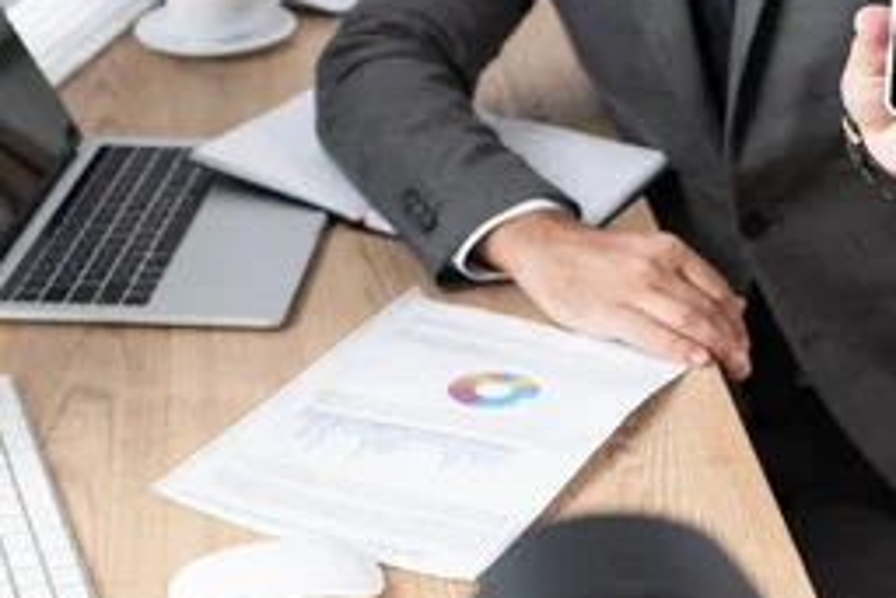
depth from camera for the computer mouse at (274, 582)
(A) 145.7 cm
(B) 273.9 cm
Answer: (A) 145.7 cm
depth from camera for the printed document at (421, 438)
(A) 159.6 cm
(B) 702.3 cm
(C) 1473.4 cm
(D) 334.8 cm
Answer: (A) 159.6 cm
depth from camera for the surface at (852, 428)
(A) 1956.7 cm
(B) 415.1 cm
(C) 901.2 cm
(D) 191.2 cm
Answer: (D) 191.2 cm
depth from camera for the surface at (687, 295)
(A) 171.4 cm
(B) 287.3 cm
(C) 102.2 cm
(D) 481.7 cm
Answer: (A) 171.4 cm
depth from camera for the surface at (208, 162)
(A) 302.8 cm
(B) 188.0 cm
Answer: (B) 188.0 cm
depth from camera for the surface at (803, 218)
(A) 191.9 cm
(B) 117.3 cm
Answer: (A) 191.9 cm
